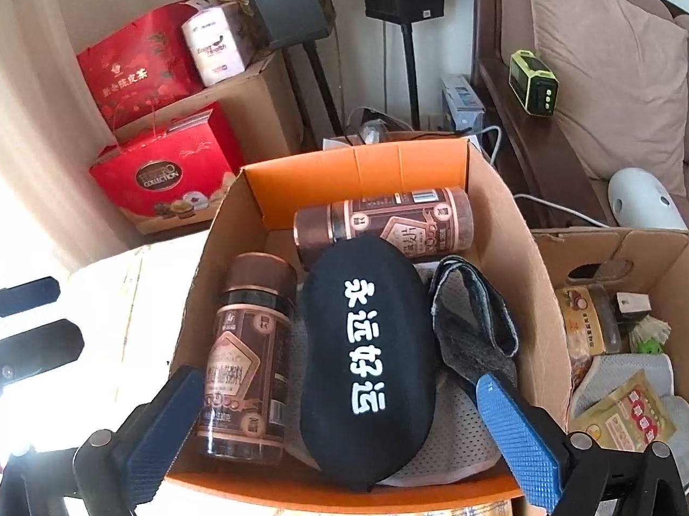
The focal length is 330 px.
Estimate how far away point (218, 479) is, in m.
0.180
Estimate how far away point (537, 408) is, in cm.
7.8
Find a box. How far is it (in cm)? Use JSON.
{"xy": [171, 177], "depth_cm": 59.2}
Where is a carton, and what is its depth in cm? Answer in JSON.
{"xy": [255, 215], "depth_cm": 35.4}
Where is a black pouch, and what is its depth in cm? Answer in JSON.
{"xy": [368, 392], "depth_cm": 20.2}
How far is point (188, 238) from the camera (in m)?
0.412
